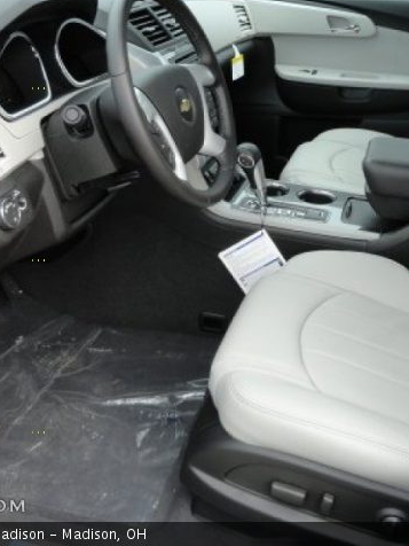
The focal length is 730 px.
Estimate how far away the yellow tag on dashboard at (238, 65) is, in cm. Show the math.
Edges: (234, 45), (235, 81)
Actual size ≈ 13.0 cm
Size in the image = sqrt((235 - 234)^2 + (81 - 45)^2) = 36 px
Distance from the camera = focal length * actual size / size in the image = 730 * 13.0 / 36 = 263.6 cm
